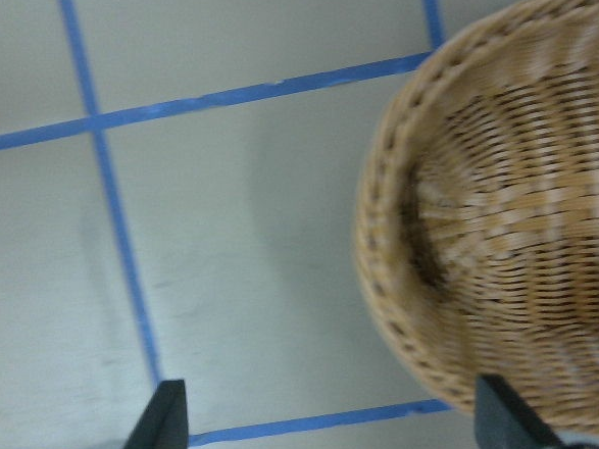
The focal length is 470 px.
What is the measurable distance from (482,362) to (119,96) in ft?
0.95

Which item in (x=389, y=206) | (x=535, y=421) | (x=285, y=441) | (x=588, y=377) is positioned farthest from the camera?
(x=285, y=441)

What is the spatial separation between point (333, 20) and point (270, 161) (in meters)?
0.10

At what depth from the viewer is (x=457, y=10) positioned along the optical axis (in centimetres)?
30.3

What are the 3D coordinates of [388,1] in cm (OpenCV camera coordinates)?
(5.7, -14.4, 30.4)

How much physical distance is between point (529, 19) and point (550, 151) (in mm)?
97

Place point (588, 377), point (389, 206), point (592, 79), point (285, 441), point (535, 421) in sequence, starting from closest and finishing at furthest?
1. point (535, 421)
2. point (389, 206)
3. point (588, 377)
4. point (592, 79)
5. point (285, 441)

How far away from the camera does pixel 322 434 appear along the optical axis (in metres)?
0.34

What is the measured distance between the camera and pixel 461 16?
304mm

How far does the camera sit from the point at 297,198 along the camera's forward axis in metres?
0.32

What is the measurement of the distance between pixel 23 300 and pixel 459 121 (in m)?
0.33

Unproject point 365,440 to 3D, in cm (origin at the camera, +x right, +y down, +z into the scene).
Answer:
(4.8, 15.5, 34.5)

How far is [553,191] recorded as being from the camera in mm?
311

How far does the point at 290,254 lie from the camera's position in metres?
0.33

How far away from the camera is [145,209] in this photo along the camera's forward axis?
326 millimetres

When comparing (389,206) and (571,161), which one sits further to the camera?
(571,161)

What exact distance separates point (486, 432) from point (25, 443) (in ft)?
1.16

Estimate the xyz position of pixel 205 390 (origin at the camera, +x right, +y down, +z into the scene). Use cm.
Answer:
(-6.8, 11.9, 34.3)

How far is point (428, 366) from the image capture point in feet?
0.87

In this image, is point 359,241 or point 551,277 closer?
point 359,241

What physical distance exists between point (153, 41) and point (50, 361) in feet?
0.78

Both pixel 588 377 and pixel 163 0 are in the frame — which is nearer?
pixel 588 377

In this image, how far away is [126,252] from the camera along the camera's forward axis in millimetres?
331
